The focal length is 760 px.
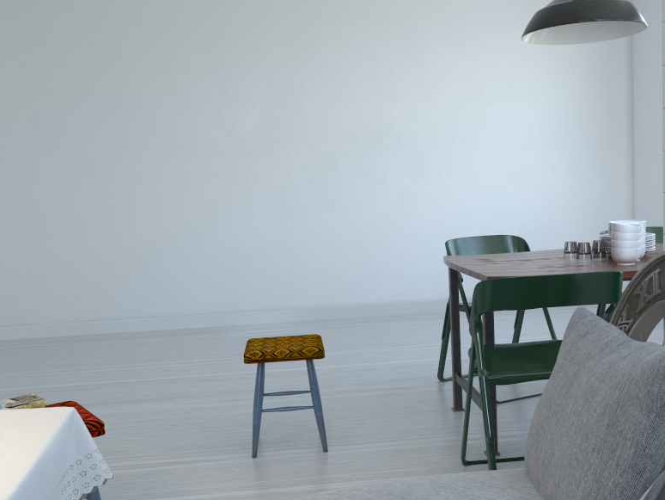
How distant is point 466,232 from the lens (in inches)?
314

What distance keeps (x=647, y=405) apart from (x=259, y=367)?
2.57 meters

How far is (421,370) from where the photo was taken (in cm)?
559

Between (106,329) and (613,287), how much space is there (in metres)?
5.85

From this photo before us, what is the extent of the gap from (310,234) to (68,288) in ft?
8.18

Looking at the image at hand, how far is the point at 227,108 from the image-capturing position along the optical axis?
25.3 ft

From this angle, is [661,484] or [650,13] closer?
[661,484]

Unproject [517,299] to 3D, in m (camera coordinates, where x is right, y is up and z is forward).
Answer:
(0.76, -0.20, 3.09)

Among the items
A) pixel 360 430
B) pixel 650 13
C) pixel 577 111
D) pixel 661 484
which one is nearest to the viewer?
pixel 661 484

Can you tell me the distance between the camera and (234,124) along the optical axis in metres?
7.73

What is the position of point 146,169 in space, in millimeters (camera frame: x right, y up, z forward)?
(-1859, 799, 7719)

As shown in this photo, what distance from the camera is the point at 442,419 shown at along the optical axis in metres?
4.42

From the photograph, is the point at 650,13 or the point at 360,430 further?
the point at 650,13

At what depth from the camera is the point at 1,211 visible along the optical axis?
767cm

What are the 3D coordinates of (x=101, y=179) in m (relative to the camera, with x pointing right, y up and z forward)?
(-2.30, 0.70, 7.70)

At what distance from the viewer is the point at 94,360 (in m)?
6.57

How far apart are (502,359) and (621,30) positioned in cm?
206

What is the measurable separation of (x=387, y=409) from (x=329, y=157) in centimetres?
370

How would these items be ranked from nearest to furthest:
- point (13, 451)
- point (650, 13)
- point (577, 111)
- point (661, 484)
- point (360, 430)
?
1. point (661, 484)
2. point (13, 451)
3. point (360, 430)
4. point (650, 13)
5. point (577, 111)

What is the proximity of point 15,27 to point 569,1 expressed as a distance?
5708mm

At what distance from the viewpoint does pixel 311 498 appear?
7.31 ft

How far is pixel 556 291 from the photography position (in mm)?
3072
